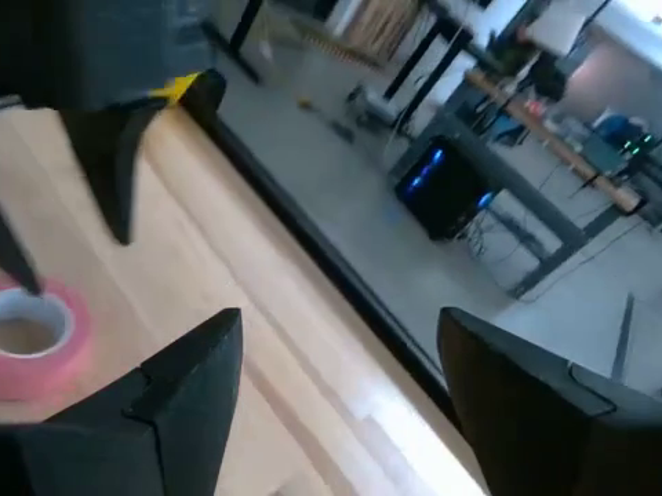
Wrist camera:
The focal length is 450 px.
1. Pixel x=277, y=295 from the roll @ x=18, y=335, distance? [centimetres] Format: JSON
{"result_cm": 18.7}
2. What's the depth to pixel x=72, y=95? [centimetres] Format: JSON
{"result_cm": 13.3}
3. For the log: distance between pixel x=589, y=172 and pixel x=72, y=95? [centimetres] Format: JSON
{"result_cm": 311.8}
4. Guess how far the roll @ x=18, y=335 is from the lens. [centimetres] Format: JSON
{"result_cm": 23.0}
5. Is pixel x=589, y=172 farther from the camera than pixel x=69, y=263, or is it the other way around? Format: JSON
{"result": "pixel x=589, y=172"}
